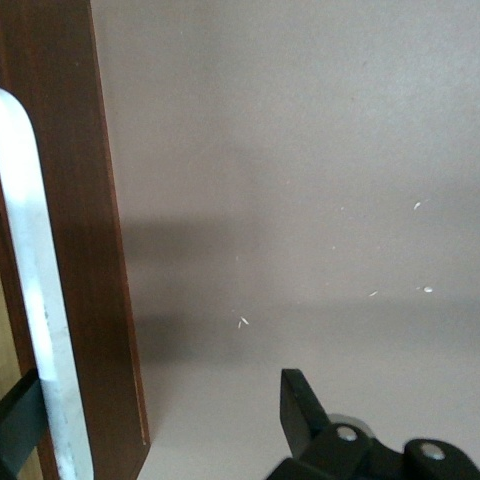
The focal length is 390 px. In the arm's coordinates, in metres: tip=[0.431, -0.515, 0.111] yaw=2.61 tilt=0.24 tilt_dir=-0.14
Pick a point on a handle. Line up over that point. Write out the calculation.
Handle: pixel (29, 261)
Going straight down, the gripper lands at: (214, 301)
Gap right in the image ≈ -0.034 m
Gap up in the image ≈ 0.064 m
Image right, in the arm's axes = (cos(yaw), sin(yaw)) = (cos(2.61), sin(2.61)) = (-0.862, 0.507)
Image up, in the arm's axes = (-sin(yaw), cos(yaw)) = (-0.507, -0.862)
Move = gap right · image right + gap up · image up = -0.034 · (-0.862, 0.507) + 0.064 · (-0.507, -0.862) = (-0.003, -0.072) m
Target = tip + move = (0.431, -0.515) + (-0.003, -0.072) = (0.428, -0.587) m
Length of the move = √((-0.003)² + (-0.072)²) = 0.072 m
Already lined up (within 0.02 m)? 0.072 ≥ 0.02, so no
